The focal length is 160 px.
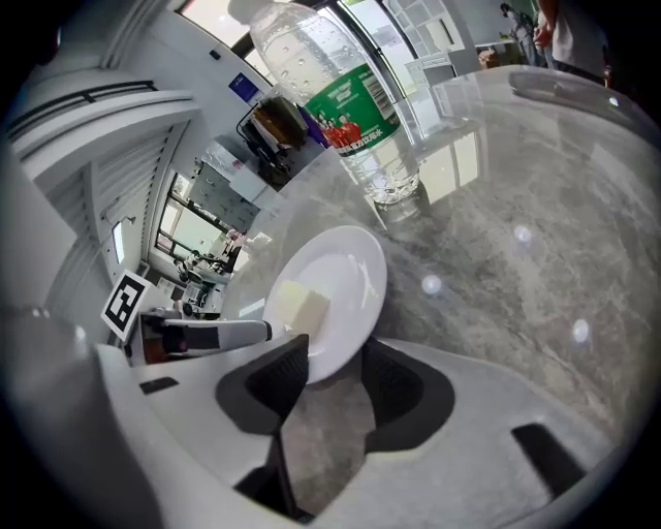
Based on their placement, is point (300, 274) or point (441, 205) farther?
point (300, 274)

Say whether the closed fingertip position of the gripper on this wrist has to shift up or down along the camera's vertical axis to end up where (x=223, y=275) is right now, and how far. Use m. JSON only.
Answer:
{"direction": "down", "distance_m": 0.288}

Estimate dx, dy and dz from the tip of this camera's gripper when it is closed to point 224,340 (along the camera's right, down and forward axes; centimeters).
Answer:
(-8.7, 1.7, 0.5)

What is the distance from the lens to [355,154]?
111 millimetres

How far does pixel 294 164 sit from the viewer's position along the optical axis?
2473 mm

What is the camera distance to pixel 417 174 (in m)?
0.13

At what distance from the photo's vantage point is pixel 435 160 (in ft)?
0.46

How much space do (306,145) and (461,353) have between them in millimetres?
2993

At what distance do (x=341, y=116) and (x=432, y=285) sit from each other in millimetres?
132

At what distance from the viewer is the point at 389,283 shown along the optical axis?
4.51 inches

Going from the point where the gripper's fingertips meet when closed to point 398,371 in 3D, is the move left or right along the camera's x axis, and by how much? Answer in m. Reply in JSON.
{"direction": "right", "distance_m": 0.038}

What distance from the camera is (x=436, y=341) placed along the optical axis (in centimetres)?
7.7

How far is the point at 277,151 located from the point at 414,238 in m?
2.73

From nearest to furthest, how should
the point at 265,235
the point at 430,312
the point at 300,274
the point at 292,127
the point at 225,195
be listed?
the point at 430,312 < the point at 300,274 < the point at 265,235 < the point at 292,127 < the point at 225,195

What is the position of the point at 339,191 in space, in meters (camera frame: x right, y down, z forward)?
(0.010, -0.108, 0.232)

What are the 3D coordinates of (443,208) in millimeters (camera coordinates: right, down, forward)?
(94, -44, 112)

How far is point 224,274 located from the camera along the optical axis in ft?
10.31

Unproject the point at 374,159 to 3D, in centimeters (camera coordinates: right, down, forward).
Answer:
(3.3, -8.1, 11.1)

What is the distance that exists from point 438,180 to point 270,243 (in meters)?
0.30

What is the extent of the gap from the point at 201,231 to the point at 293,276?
444.8cm

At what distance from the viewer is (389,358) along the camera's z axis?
0.07 meters

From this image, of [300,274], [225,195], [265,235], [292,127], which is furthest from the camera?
[225,195]

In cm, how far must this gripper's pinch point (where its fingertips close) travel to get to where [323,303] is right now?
2.7

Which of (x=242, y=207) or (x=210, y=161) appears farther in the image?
(x=242, y=207)

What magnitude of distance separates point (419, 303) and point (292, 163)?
9.926ft

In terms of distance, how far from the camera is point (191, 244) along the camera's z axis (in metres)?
3.32

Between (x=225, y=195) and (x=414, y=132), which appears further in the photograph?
(x=225, y=195)
